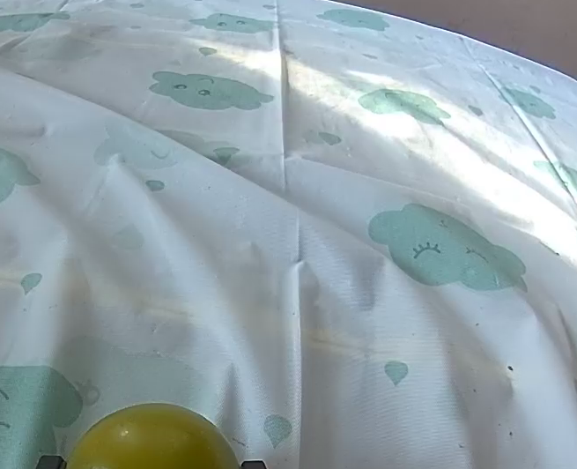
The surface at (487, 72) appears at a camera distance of 17.3 in.
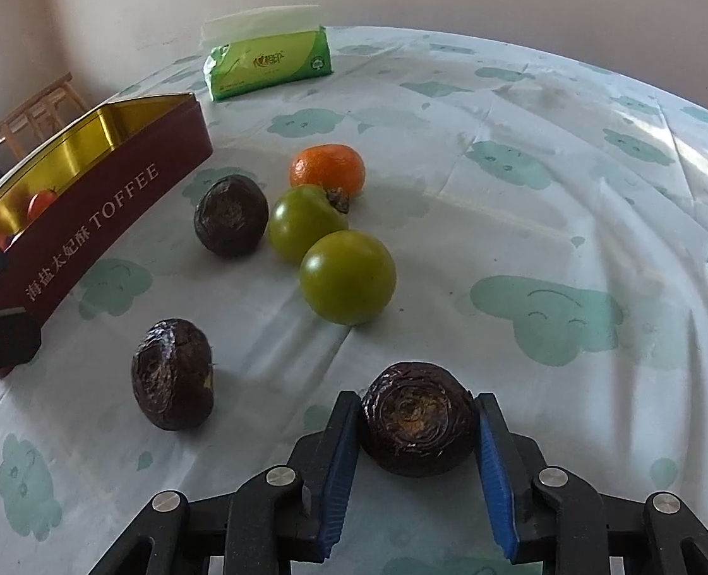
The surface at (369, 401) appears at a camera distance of 4.4 in.
